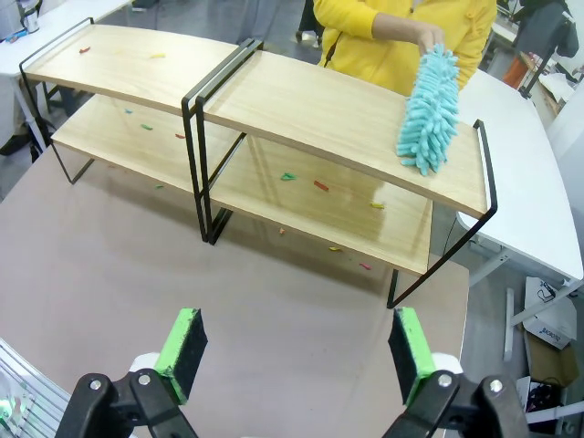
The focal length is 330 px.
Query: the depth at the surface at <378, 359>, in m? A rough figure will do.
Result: Approximately 0.59 m.
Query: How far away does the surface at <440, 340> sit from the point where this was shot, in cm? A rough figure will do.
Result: Approximately 62 cm.
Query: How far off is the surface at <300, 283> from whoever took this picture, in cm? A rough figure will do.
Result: Approximately 65 cm.
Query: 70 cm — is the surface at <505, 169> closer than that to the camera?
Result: No.
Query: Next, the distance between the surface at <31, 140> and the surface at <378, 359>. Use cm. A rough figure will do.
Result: Approximately 218 cm.
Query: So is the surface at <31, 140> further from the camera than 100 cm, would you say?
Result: Yes.
